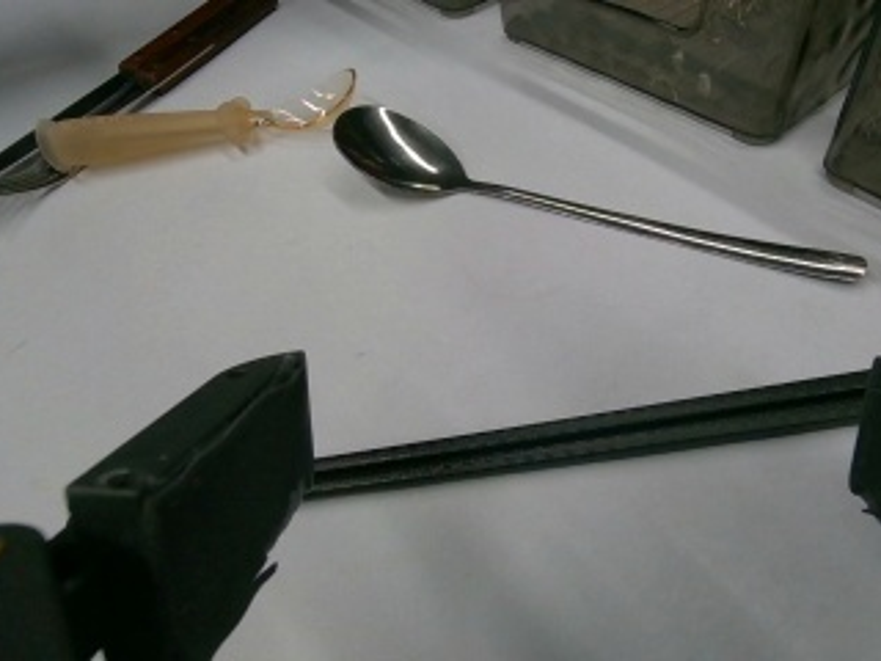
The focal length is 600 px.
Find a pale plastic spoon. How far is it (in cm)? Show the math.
Pixel: (105, 139)
Endpoints: (39, 151), (351, 97)
Span in pixels = √((351 − 39)² + (151 − 97)²) = 317 px
Actual span ≈ 12.3 cm
Depth = focal length × actual span / span in pixels = 600 × 12.3 / 317 = 23.3 cm
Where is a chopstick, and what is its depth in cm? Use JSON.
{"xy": [810, 406], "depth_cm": 14.5}
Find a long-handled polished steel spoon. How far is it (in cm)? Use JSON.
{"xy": [389, 144], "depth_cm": 21.0}
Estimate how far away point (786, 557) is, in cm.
12.6
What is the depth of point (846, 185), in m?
0.20
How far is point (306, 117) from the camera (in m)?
0.25
